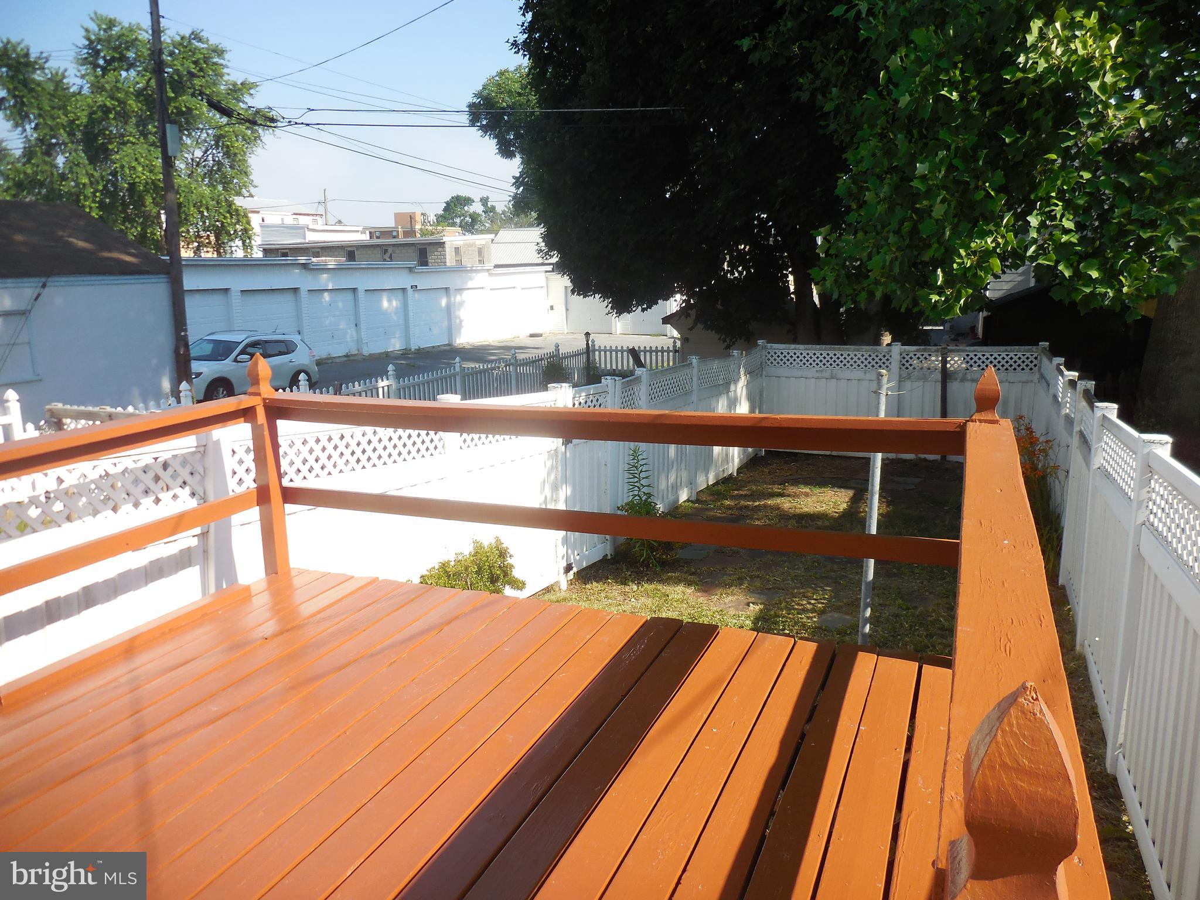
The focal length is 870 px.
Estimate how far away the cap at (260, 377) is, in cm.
403.6
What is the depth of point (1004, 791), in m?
0.727
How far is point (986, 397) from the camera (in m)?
2.898
